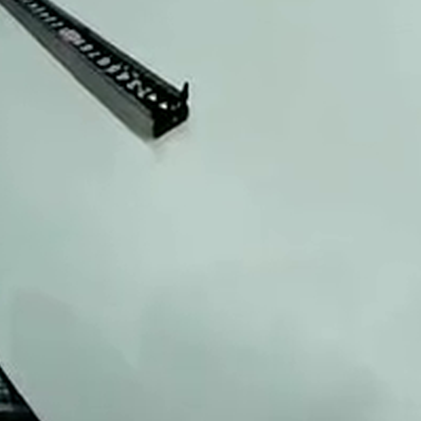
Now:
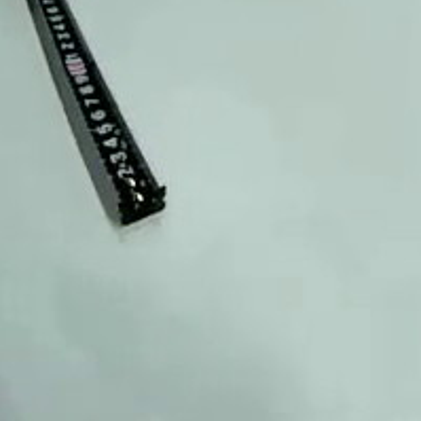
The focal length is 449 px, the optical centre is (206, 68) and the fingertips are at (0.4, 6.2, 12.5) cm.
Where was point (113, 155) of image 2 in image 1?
[129, 84]
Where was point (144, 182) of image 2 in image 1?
[165, 94]
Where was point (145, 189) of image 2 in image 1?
[168, 98]
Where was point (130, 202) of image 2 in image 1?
[158, 111]
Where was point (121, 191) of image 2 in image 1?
[147, 105]
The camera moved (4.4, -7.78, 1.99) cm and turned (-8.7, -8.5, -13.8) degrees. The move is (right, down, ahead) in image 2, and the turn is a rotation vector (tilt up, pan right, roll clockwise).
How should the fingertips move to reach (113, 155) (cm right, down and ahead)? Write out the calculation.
Same point in image 1: (129, 84)
Lens distortion: small
With the camera's turn undone = (129, 84) rotated by (8.7, 8.5, 13.8) degrees = (202, 6)
Disparity in y = 6 - 155 = -149 px
Pixels from centre = 6 - 68 = -62 px
Depth = (focal length · move down - pixels from centre · move ahead) / disparity = (449 · (-7.78) - (-62) · 1.99) / (-149) = (-3493.22 - (-123.38)) / (-149) = -3369.84 / (-149) = 22.6 cm
Right of the camera ≈ -4.8 cm
Down from the camera ≈ 4.5 cm
From the fingertips = (right, down, depth) - fingertips = (-4.8, 4.5, 22.6) - (0.4, 6.2, 12.5) = (-5.2, -1.7, 10.1) cm
If I closed now, would that point be between the fingertips? no
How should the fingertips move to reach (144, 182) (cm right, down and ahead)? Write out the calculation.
Same point in image 1: (165, 94)
Lens distortion: small
With the camera's turn undone = (165, 94) rotated by (8.7, 8.5, 13.8) degrees = (234, 24)
Disparity in y = 24 - 182 = -158 px
Pixels from centre = 24 - 68 = -44 px
Depth = (focal length · move down - pixels from centre · move ahead) / disparity = (449 · (-7.78) - (-44) · 1.99) / (-158) = (-3493.22 - (-87.56)) / (-158) = -3405.66 / (-158) = 21.6 cm
Right of the camera = (x - centre x) · depth / focal length = (144 - 206) · 21.6 / 449 = -3.0 cm
Down from the camera = (y - centre y) · depth / focal length = (182 - 68) · 21.6 / 449 = 5.5 cm
From the fingertips = (right, down, depth) - fingertips = (-3.0, 5.5, 21.6) - (0.4, 6.2, 12.5) = (-3.4, -0.7, 9.1) cm
If I closed now, would that point be between the fingertips? no
